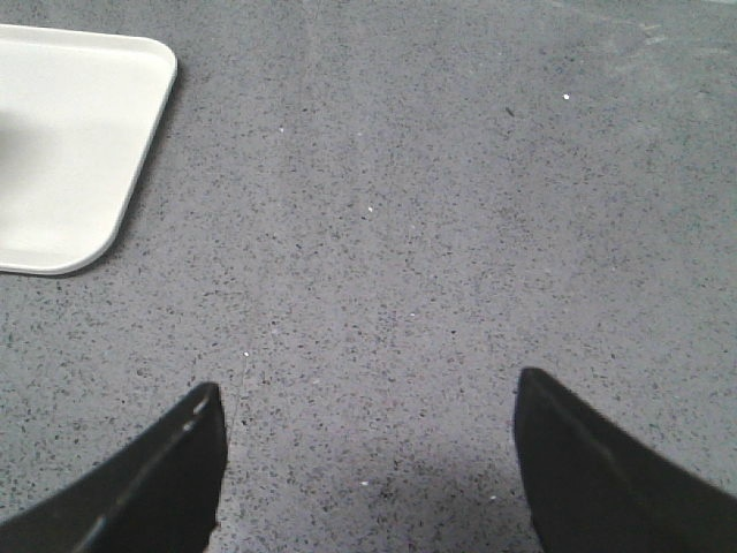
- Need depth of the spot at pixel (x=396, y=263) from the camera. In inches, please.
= 14.4
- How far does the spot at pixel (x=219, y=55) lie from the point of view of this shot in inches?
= 18.4
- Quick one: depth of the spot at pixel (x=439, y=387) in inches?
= 12.6
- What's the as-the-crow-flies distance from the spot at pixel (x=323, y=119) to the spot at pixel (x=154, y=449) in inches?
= 14.8
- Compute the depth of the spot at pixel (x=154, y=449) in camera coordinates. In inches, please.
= 3.4
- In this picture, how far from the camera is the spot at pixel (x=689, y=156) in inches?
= 17.2
